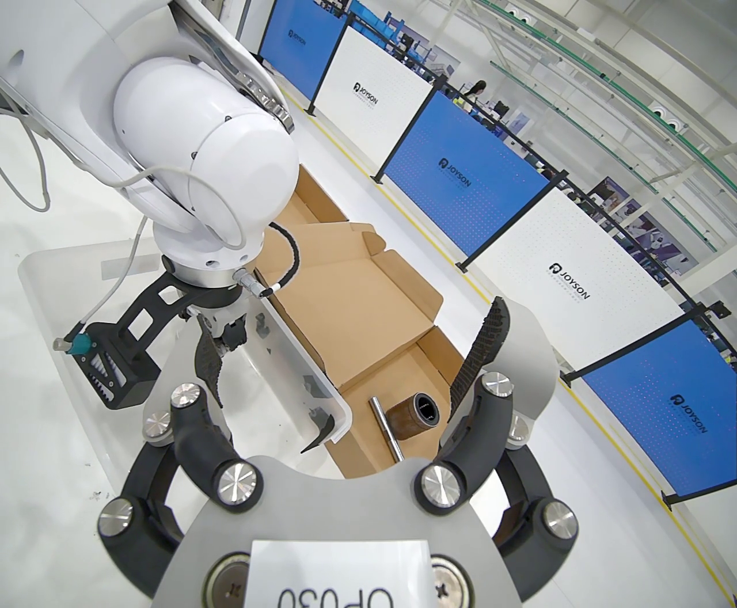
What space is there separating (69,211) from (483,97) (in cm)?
496.2

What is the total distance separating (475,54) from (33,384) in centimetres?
547.3

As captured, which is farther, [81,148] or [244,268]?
[244,268]

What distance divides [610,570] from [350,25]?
195.70 inches

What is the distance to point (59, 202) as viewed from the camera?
384 mm

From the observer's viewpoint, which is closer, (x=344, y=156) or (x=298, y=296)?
(x=298, y=296)

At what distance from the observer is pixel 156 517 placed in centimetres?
6.6

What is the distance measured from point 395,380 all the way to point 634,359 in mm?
2775

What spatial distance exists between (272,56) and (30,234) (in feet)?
15.384

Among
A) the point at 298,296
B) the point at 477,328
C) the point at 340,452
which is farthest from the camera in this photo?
the point at 477,328

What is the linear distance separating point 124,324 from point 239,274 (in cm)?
9.2

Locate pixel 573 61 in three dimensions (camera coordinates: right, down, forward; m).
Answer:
(3.090, -3.200, 3.449)

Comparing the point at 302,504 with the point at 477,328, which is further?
the point at 477,328

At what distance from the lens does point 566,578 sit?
115.0cm

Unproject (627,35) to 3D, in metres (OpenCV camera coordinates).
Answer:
(3.813, -3.530, 3.201)

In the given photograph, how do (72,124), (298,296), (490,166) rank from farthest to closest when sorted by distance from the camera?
(490,166)
(298,296)
(72,124)

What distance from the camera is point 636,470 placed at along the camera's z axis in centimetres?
204.2

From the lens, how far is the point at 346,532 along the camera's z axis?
0.053m

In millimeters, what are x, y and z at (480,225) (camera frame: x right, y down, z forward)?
(1225, -656, 2589)

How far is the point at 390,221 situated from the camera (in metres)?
2.576

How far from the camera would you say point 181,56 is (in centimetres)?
15.7

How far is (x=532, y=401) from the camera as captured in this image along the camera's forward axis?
8.2 cm

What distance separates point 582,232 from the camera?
2.155 metres
